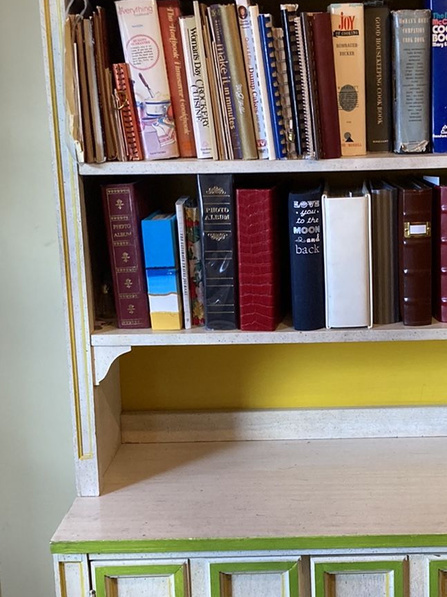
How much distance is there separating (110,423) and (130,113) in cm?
60

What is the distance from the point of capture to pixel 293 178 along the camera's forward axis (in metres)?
1.96

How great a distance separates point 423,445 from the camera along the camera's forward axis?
6.59ft

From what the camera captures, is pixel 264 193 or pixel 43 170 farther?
pixel 43 170

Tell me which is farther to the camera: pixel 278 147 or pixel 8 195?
pixel 8 195

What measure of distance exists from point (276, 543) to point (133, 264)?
21.2 inches

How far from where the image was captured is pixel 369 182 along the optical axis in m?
1.92

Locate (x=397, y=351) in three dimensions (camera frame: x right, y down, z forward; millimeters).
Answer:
(350, 107, 2056)

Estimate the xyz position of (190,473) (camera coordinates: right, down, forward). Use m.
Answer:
(-0.06, 0.33, 1.96)

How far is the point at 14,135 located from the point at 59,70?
0.40 meters

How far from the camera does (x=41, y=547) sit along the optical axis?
227 centimetres

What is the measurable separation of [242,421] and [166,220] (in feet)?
1.61

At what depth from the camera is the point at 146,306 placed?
1.85 m

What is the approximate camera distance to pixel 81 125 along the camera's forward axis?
1769mm

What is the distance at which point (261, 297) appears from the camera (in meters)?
1.80

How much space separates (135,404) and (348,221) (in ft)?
2.11

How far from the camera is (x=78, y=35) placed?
1.74 m

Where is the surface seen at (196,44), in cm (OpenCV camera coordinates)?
(-4, -42, 174)

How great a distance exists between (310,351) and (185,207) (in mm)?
443

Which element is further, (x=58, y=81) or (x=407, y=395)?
(x=407, y=395)

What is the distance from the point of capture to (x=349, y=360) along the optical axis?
208 centimetres
